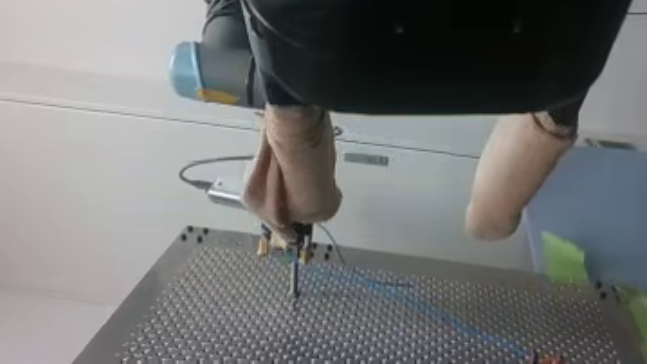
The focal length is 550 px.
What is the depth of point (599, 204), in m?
1.232
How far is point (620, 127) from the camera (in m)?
1.576
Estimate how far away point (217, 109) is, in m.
1.520
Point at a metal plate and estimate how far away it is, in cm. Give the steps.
Position in the image: (209, 310)
Edges: (130, 295), (612, 297)
Apparent size = sqrt((612 - 130)^2 + (297 - 295)^2) = 482 px
Actual size ≈ 81.5 cm
Depth = focal length * actual size / apparent size = 550 * 81.5 / 482 = 93.0 cm
